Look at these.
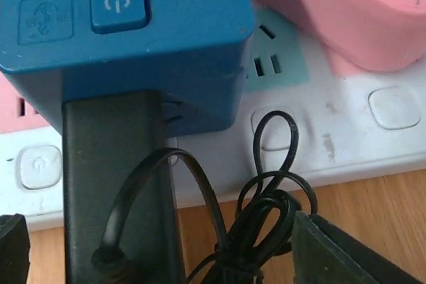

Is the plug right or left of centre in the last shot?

left

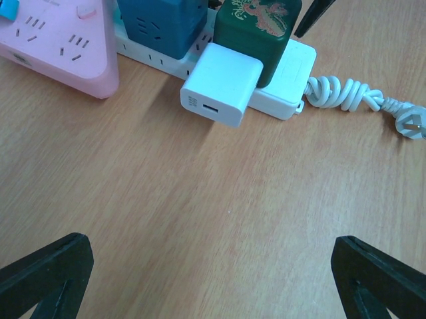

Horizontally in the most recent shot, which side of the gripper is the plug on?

right

